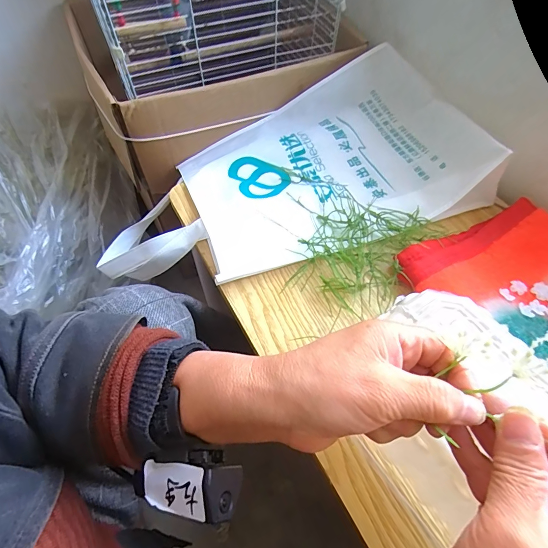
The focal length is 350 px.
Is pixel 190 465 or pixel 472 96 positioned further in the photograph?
pixel 472 96

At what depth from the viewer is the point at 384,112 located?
540mm

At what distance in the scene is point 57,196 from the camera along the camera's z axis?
1.978ft

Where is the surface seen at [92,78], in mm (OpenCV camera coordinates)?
(-290, -312, 557)

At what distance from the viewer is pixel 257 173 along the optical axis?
0.49 m

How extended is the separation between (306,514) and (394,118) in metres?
0.68

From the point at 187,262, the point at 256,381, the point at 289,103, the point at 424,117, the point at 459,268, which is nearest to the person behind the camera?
the point at 256,381

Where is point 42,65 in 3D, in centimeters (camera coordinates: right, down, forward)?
(-44.4, -40.0, 66.9)

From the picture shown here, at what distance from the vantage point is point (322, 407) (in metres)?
0.17

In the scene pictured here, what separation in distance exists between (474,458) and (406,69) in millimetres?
540

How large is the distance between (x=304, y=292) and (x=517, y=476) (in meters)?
0.26

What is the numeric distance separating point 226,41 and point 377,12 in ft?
0.85

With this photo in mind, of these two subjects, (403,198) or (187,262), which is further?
(187,262)

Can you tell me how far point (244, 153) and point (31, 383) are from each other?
396 millimetres

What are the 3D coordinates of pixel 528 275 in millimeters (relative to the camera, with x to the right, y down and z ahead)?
(293, 1, 402)

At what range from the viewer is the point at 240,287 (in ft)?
1.29

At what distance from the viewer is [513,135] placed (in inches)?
18.21

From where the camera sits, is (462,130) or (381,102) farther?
(381,102)

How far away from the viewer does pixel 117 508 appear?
356mm

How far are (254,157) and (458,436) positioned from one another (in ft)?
1.39

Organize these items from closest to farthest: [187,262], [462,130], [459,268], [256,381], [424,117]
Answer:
[256,381] < [459,268] < [462,130] < [424,117] < [187,262]

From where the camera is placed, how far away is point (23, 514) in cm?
17.9

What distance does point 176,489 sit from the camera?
211 millimetres
